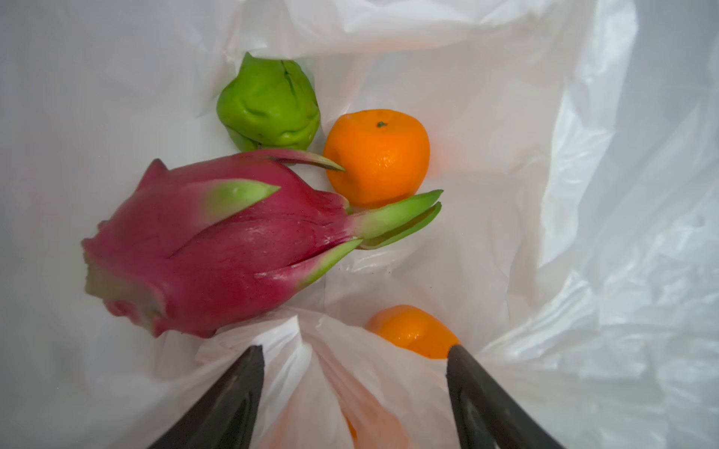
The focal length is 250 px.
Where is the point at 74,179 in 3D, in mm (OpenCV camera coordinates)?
(-205, -27, 183)

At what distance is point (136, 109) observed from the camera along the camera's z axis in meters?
0.209

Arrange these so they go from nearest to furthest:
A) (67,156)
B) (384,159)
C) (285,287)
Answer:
(285,287)
(384,159)
(67,156)

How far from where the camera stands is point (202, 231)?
91mm

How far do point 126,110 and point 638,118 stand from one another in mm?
531

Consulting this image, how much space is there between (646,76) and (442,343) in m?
0.438

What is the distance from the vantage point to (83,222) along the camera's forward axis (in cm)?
17.4

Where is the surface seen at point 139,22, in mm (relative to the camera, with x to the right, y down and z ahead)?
(-208, -176, 241)

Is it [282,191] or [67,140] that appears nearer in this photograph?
[282,191]

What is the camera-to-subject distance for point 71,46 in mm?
215

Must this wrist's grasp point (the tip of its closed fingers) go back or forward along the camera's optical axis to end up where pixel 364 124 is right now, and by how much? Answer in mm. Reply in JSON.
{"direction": "forward", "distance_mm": 76}

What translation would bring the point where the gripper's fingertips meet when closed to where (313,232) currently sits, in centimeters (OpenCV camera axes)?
(-1.7, -4.5, 1.5)

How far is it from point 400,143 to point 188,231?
0.418 ft

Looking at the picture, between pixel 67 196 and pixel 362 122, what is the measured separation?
21.4cm

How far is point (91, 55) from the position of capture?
8.70 inches

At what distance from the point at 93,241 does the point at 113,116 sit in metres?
0.169

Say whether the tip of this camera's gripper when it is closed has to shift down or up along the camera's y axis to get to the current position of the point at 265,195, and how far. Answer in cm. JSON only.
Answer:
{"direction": "up", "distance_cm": 5.9}

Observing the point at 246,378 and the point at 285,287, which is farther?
the point at 285,287

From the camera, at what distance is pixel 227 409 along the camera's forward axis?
0.229 feet

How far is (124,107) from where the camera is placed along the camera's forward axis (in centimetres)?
20.8

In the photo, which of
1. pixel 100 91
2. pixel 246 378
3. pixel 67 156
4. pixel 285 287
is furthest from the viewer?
pixel 100 91

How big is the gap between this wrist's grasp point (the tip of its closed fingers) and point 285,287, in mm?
38

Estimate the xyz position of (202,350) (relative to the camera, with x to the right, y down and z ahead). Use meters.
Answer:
(-0.063, 0.051, 0.104)

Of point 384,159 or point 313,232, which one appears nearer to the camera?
point 313,232

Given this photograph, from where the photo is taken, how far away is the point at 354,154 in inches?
6.47

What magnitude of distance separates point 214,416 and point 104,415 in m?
0.142

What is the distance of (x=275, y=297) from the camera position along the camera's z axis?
102mm
